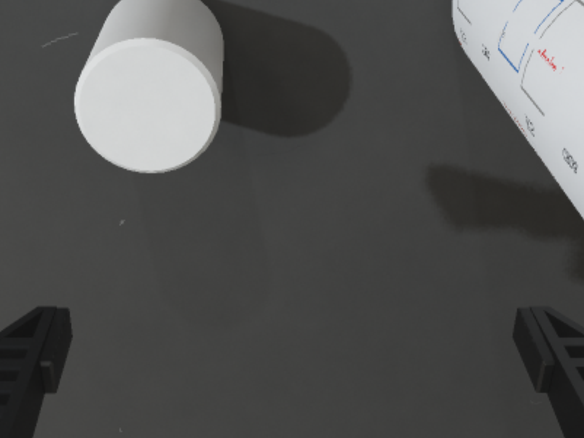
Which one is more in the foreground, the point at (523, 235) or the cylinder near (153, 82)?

cylinder near (153, 82)

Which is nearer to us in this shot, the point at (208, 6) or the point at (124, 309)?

point at (208, 6)

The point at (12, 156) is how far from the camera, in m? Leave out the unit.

0.280

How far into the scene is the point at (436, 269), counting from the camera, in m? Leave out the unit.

0.312

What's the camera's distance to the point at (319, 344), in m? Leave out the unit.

0.326

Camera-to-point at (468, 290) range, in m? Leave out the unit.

0.317

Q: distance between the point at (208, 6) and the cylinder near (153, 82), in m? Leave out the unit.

0.054

